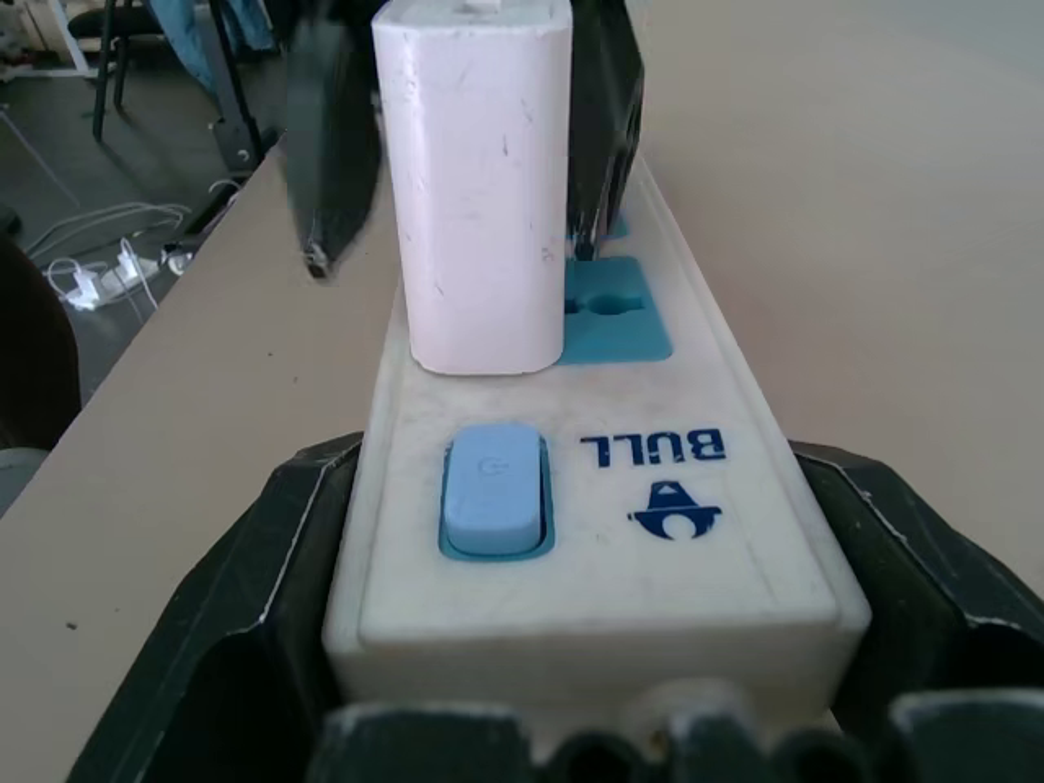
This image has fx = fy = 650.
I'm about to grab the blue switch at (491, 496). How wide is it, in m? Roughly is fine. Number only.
0.01
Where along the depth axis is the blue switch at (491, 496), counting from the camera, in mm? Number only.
71
